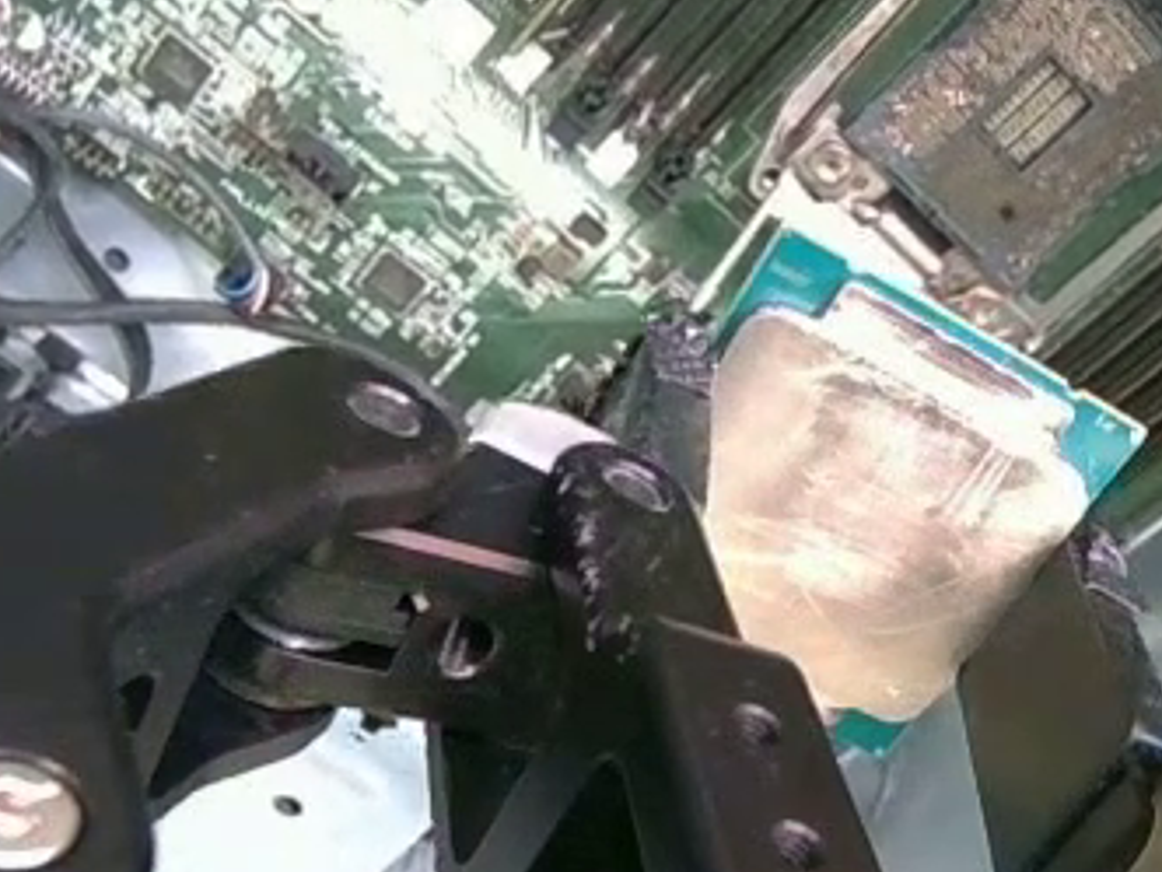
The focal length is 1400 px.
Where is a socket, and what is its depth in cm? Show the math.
Pixel: (1034, 96)
Edges: (971, 5), (1142, 180)
Span in the image = sqrt((1142 - 971)^2 + (180 - 5)^2) = 245 px
True span: about 5.0 cm
Depth = focal length * true span / span in the image = 1400 * 5.0 / 245 = 28.6 cm
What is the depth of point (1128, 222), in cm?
29.1
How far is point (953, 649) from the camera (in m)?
0.16
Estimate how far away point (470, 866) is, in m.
0.10
